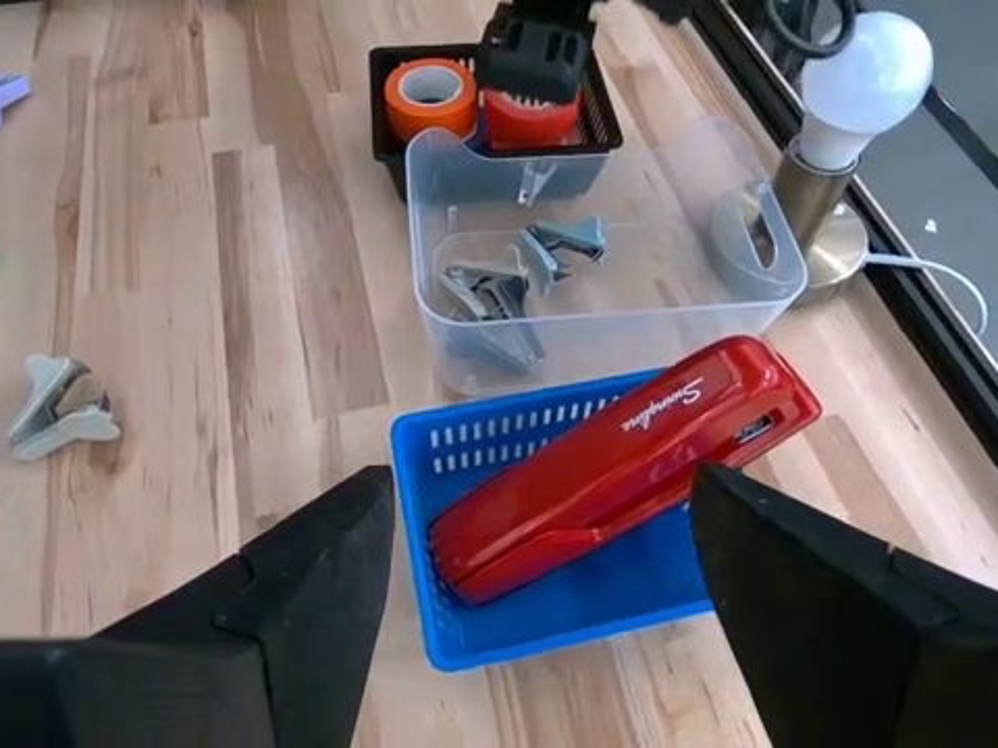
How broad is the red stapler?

1.9 inches

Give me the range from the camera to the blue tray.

12.8 inches

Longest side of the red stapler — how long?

6.5 inches

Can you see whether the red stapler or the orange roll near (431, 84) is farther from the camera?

the orange roll

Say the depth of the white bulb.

12.7 inches

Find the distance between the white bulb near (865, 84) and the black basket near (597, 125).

6.7 inches

